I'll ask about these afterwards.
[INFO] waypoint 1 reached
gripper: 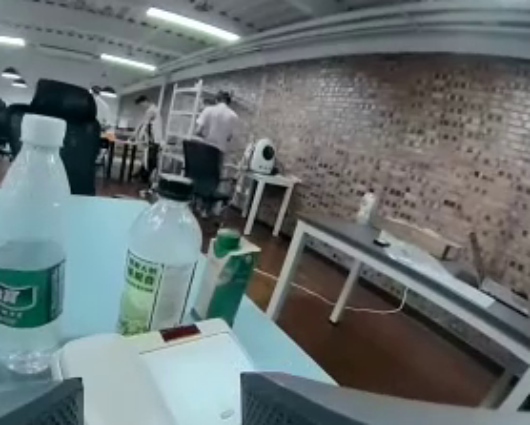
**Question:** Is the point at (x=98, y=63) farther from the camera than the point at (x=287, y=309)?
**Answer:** Yes.

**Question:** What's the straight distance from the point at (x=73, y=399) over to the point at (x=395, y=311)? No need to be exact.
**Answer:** 3.2m.

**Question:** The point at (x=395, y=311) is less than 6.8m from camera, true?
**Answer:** Yes.

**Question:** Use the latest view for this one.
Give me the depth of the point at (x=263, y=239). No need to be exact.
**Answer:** 3.6m.

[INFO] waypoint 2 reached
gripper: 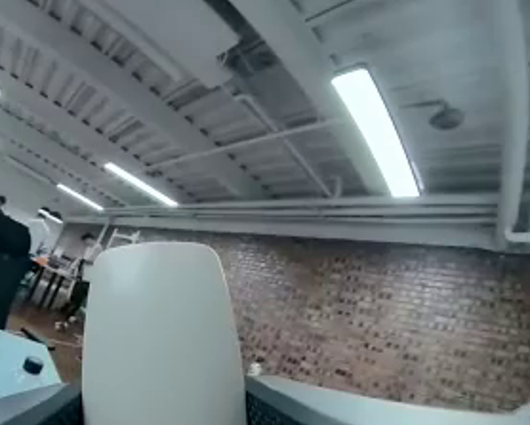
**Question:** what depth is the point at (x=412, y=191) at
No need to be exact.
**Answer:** 2.2m.

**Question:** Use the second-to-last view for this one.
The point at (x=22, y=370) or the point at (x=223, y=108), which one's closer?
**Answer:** The point at (x=22, y=370).

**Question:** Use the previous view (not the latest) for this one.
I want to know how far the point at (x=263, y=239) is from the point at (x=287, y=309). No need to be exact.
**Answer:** 1.5m.

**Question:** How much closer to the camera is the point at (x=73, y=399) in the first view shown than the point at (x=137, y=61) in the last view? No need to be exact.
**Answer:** 2.4m.

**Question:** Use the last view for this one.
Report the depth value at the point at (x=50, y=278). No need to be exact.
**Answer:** 3.9m.

